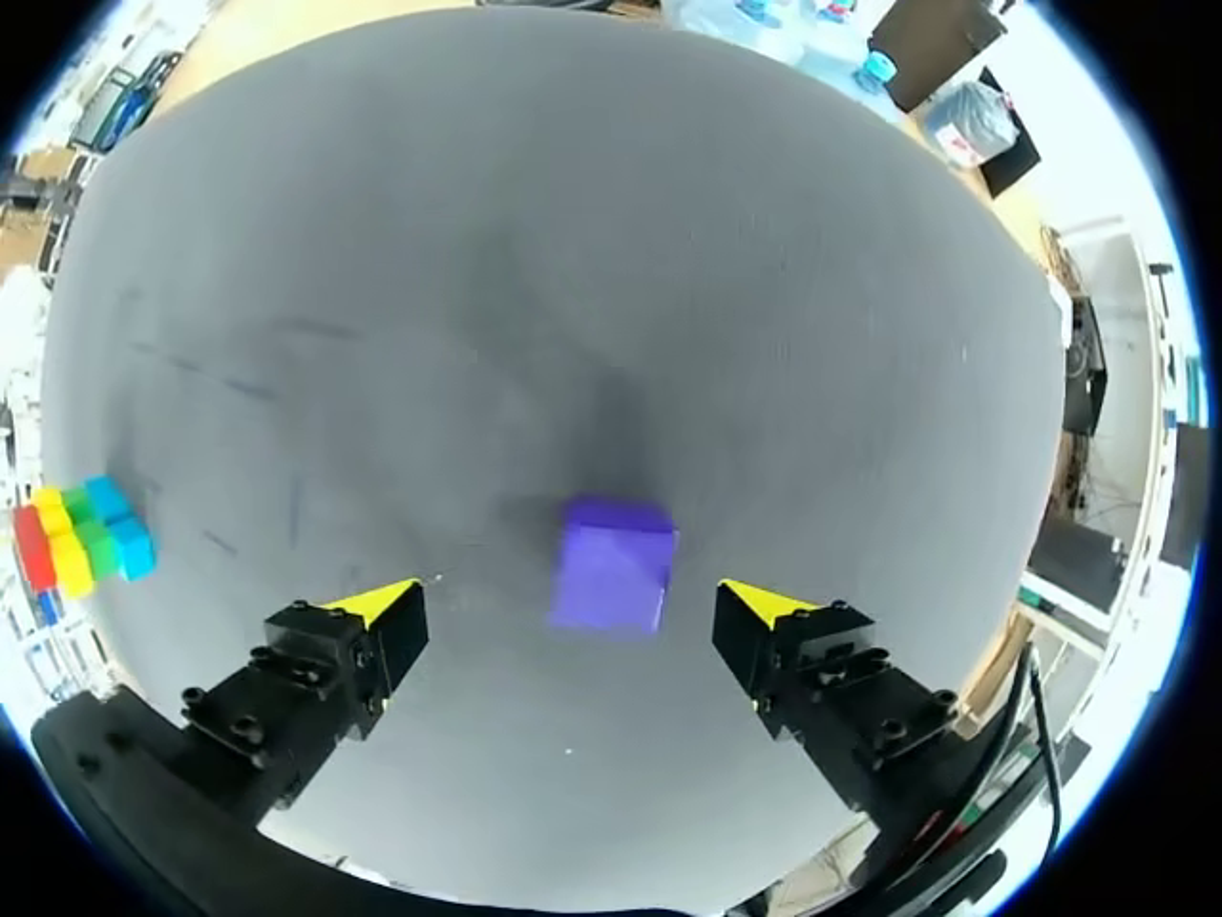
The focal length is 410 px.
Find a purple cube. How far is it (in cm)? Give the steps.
Pixel: (613, 564)
Edges: (557, 558), (671, 573)
Apparent size = √((671 − 557)² + (573 − 558)²) = 115 px
Real size ≈ 3.0 cm
Depth = focal length × real size / apparent size = 410 × 3.0 / 115 = 10.7 cm
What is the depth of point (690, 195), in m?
0.120
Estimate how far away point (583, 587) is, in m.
0.103
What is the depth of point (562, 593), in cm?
10.3
